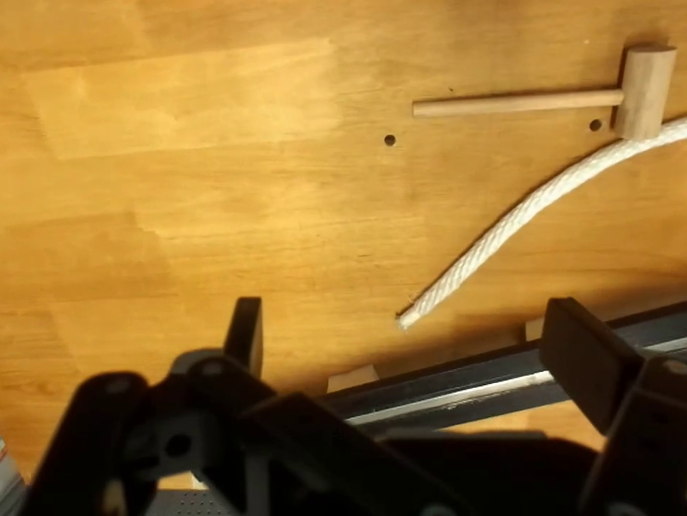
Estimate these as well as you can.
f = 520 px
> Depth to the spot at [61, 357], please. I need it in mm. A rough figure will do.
The camera is 587mm from the spot at [61, 357].
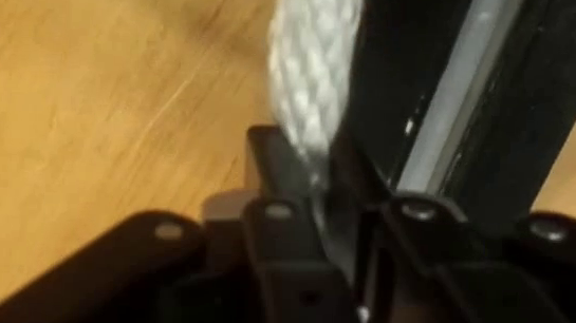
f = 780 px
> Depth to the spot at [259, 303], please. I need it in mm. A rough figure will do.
The camera is 100mm from the spot at [259, 303].
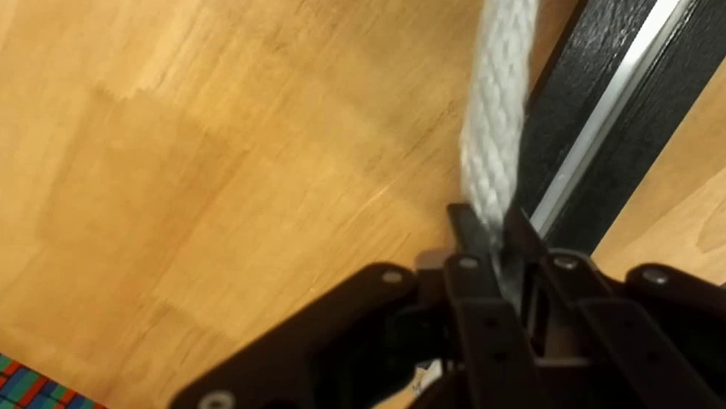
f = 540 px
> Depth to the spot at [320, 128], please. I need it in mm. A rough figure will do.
The camera is 335mm from the spot at [320, 128].
